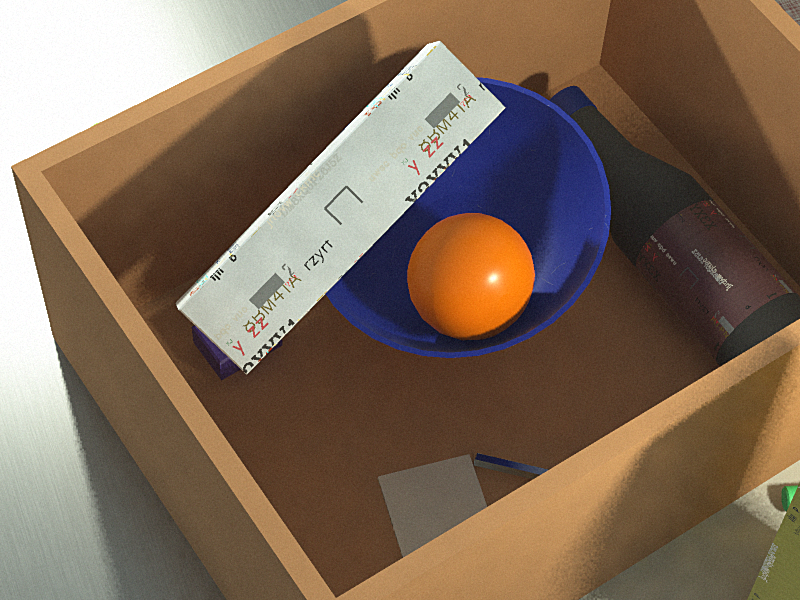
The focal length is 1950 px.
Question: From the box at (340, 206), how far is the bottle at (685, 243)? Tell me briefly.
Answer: 22.7cm or so.

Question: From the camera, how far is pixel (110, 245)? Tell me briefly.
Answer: Looks like 107.8cm.

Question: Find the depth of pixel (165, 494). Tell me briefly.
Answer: Estimated at 106.1cm.

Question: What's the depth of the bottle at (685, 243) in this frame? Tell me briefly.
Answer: It's about 111.0cm away.

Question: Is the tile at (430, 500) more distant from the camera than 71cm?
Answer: yes

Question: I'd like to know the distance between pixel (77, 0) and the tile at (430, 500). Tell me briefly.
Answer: ~42.5cm

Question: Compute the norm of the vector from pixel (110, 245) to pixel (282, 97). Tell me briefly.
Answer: I'd say 12.6cm.

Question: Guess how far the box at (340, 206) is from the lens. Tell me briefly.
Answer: 99.1cm from the camera.

